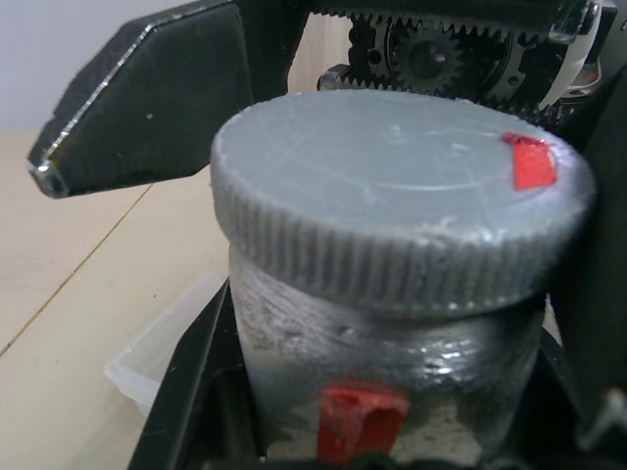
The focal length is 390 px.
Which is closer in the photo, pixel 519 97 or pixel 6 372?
pixel 519 97

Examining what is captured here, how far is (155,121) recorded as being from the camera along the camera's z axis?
0.062 m

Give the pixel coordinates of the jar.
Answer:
(387,387)

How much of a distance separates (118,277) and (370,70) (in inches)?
12.19

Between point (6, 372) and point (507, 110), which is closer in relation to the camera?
point (507, 110)

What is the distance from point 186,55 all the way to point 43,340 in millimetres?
297

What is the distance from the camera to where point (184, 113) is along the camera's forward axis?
0.067 m

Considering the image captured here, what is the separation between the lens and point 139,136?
61mm

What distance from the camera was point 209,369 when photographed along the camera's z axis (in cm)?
6.0

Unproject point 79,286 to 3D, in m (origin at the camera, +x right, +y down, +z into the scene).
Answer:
(-0.201, 0.043, 0.327)

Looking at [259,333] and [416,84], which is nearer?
[259,333]

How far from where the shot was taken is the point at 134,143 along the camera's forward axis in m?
0.060

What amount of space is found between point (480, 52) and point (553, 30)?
0.015 metres

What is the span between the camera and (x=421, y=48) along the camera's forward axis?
91 mm

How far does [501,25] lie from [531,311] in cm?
6.0

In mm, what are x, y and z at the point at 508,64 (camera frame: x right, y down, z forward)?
(42, -38, 84)

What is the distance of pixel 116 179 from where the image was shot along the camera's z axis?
6.0 centimetres

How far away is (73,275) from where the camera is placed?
0.339m
